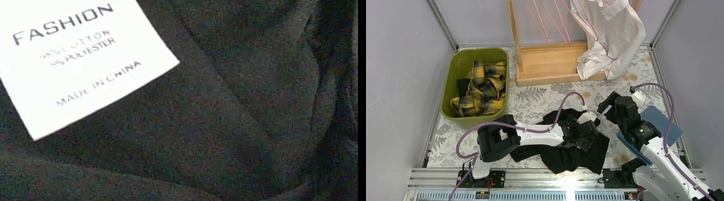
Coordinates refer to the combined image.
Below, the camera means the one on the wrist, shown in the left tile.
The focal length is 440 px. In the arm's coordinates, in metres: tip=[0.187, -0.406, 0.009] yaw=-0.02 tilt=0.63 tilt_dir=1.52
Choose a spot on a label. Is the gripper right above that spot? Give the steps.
Label: at (68, 36)
Spot straight below the gripper: (182, 135)
Error right in the image ≈ -0.024 m
Error up in the image ≈ 0.042 m
Image right, in the arm's axes = (cos(yaw), sin(yaw)) = (cos(-0.02), sin(-0.02)) = (1.000, -0.020)
Image up, in the arm's axes = (-sin(yaw), cos(yaw)) = (0.020, 1.000)
Move = error right × image right + error up × image up = -0.024 × (1.000, -0.020) + 0.042 × (0.020, 1.000) = (-0.023, 0.042) m
Target = tip + move = (0.187, -0.406) + (-0.023, 0.042) = (0.164, -0.364) m
Length of the move = √((-0.023)² + 0.042²) = 0.048 m
Lined up (within 0.02 m)? 0.048 ≥ 0.02, so no
